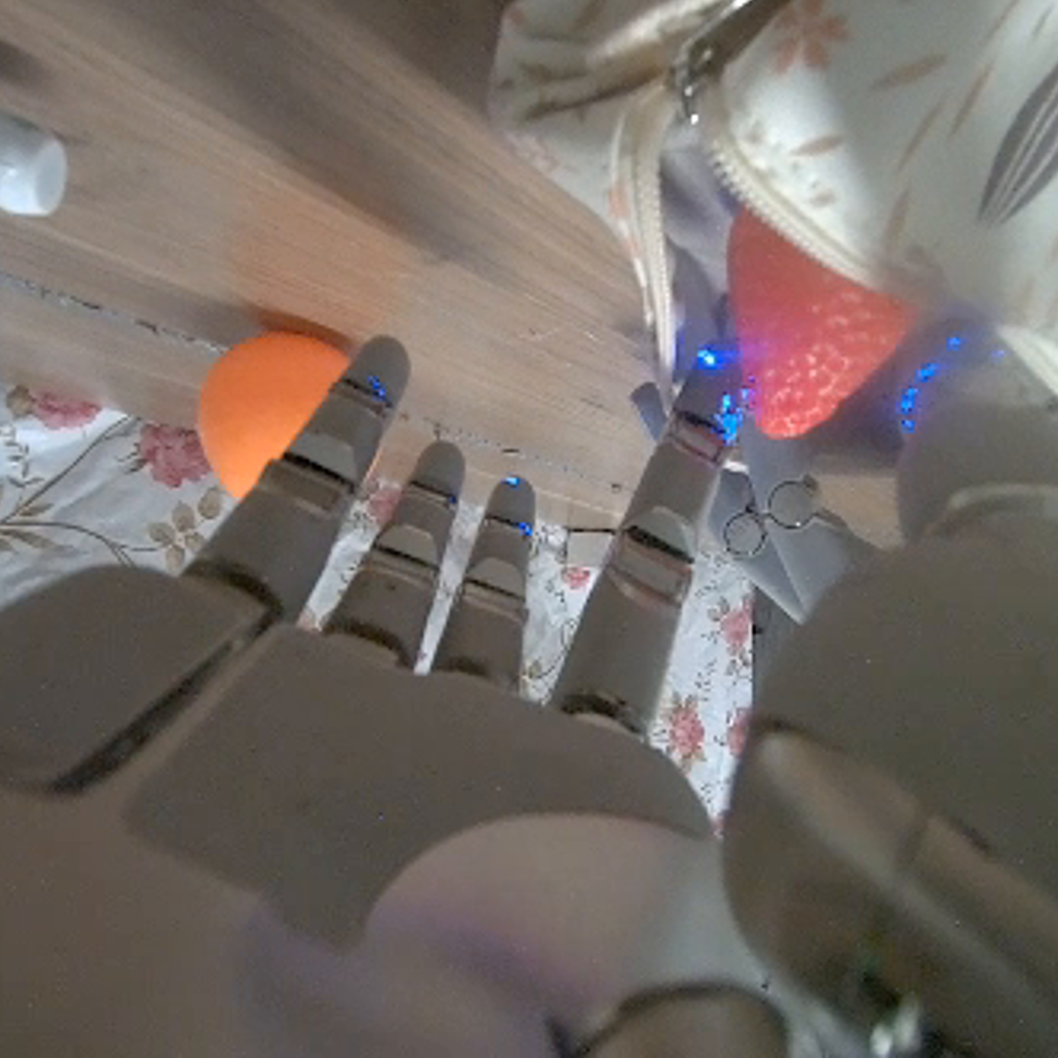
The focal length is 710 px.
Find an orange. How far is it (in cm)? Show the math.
Position in the image: (272, 374)
Edge pixels: (211, 460), (301, 337)
Apparent size = √((301 - 211)² + (460 - 337)²) = 152 px
Real size ≈ 5.8 cm
Distance = focal length · real size / apparent size = 710 · 5.8 / 152 = 27.1 cm
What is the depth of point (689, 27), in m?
0.091
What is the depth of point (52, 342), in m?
0.371
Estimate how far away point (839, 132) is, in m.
0.090
